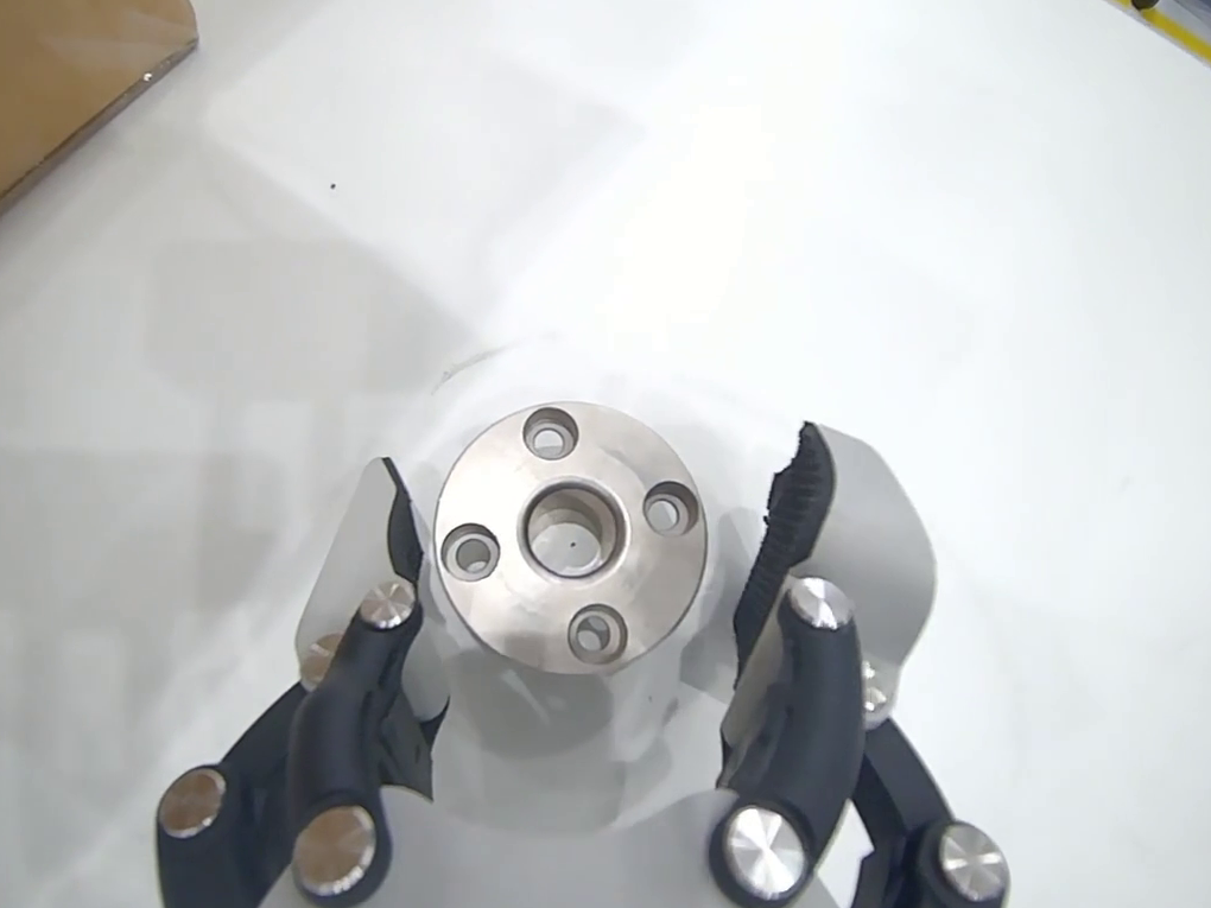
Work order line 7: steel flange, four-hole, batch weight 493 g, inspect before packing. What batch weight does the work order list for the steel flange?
493 g
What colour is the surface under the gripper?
The surface is white.
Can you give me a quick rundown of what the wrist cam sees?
A round metal part with holes sits on a pale surface between the two open gripper fingers. Part of a brown object shows in the top left corner, and there's a bit of yellow at the top right. The rest of the surface is mostly clear, with some soft shadows and faint marks.
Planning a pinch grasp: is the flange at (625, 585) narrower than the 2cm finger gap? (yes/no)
no
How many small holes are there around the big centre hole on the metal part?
There are four small holes around the centre one.
